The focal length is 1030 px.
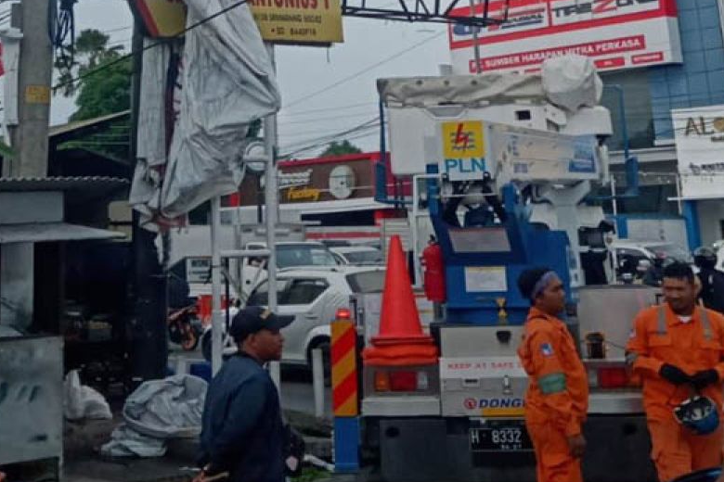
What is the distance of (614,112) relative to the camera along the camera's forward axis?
2819 cm

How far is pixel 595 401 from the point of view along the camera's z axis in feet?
21.9

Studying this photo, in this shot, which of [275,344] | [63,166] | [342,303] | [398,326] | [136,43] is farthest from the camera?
[342,303]

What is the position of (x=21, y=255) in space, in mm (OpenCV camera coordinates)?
(-2815, 120, 8406)

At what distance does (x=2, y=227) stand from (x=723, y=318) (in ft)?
16.7

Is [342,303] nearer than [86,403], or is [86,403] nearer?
[86,403]

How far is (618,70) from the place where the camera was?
34.3 meters

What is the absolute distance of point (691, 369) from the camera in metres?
5.94

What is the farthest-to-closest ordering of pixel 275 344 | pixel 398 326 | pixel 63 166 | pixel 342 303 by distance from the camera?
pixel 342 303
pixel 63 166
pixel 398 326
pixel 275 344

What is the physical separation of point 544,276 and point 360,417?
6.69ft

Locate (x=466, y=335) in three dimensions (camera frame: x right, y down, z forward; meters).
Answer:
(0.68, 0.62, 6.84)

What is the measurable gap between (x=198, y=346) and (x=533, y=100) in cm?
1093

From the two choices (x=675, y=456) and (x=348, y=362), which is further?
(x=348, y=362)

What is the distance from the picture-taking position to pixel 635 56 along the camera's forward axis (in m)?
33.5

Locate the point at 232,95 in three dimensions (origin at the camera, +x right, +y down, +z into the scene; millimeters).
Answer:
(-1196, -1342, 9433)

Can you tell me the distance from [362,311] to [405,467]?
5.33 ft

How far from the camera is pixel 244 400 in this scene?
4.42 meters

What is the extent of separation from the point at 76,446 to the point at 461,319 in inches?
160

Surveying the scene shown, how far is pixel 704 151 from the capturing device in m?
30.7

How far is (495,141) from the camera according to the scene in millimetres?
7070

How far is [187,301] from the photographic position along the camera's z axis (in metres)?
20.2

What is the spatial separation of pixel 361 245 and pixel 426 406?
22.2 metres
